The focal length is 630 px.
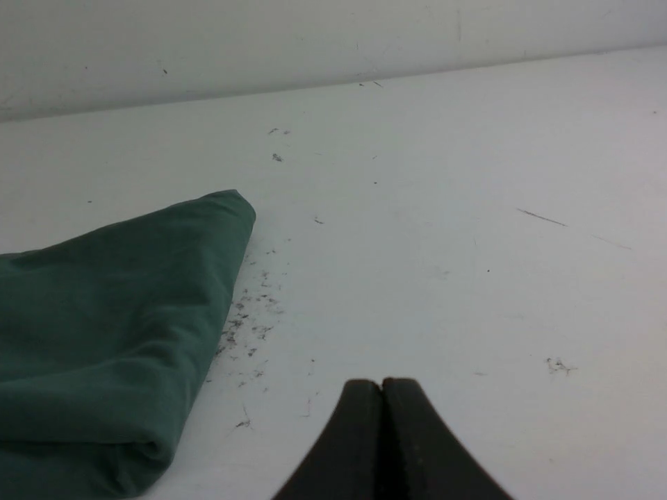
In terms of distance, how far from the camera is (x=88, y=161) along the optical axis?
627 millimetres

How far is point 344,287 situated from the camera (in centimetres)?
39.7

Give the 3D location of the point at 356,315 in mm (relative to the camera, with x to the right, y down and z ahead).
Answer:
(13, 39, 368)

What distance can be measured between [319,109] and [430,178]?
22.1 cm

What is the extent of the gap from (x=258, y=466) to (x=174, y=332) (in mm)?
87

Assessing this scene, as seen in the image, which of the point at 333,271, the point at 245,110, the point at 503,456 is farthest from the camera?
the point at 245,110

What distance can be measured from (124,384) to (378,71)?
567 millimetres

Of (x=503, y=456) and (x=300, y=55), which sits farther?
(x=300, y=55)

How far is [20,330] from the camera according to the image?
0.366m

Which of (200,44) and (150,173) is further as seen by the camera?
(200,44)

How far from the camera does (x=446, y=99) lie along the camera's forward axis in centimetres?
67.7

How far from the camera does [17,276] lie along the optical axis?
0.419m

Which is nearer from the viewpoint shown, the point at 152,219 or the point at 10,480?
the point at 10,480

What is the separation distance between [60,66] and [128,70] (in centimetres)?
7.6

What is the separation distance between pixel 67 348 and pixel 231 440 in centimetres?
11.8

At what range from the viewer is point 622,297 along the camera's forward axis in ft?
1.184

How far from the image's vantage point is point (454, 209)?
469 millimetres

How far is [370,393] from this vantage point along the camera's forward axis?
10.6 cm

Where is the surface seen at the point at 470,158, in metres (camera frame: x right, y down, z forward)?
(0.118, -0.079, 0.543)

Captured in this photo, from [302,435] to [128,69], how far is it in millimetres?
591

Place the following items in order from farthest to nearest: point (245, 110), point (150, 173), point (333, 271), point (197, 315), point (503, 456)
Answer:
point (245, 110) > point (150, 173) > point (333, 271) > point (197, 315) > point (503, 456)

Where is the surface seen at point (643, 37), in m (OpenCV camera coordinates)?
(0.377, -0.259, 0.759)

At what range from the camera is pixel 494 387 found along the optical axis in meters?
0.311
